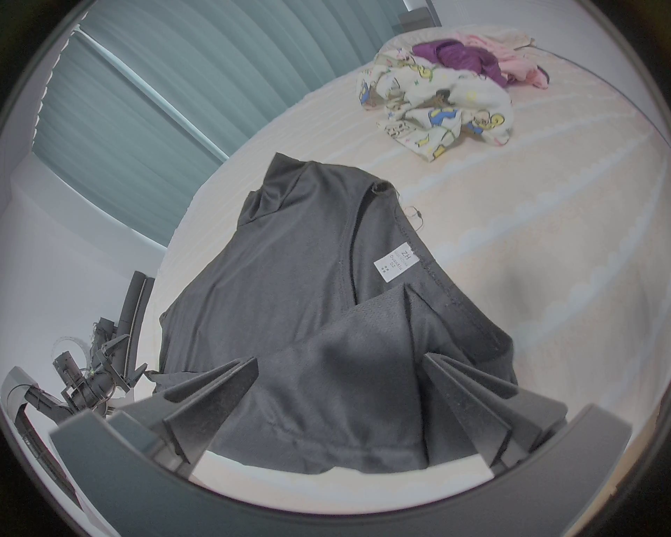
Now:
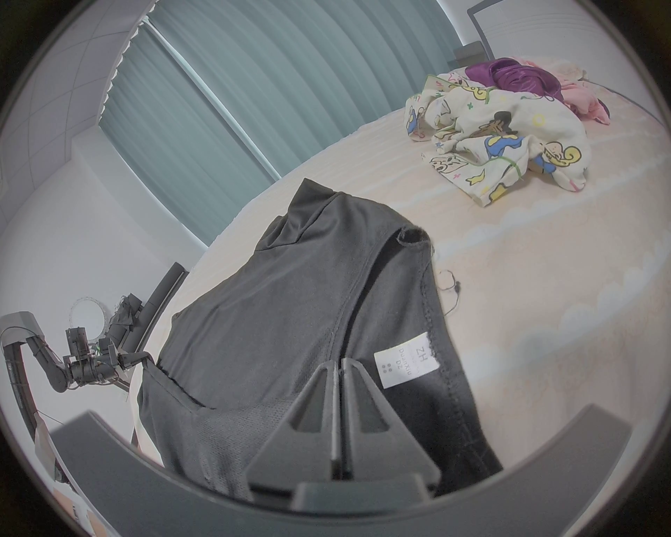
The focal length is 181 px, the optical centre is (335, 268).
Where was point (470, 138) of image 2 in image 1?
[416, 109]
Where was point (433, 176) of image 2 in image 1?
[389, 141]
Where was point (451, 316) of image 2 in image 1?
[420, 231]
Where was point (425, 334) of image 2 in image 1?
[405, 243]
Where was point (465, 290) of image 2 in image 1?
[424, 215]
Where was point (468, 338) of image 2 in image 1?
[431, 242]
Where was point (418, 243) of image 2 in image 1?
[387, 191]
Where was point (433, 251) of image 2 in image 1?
[398, 195]
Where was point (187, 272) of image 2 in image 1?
[150, 277]
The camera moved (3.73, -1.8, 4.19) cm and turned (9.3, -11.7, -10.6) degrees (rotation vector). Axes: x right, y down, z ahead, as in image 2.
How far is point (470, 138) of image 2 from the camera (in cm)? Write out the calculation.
Same point in image 1: (416, 109)
Lens distortion: too large to triangulate
Depth by eye: about 13.7 cm
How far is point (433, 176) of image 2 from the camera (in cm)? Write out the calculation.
Same point in image 1: (389, 141)
Lens distortion: too large to triangulate
Depth by eye: about 17.4 cm
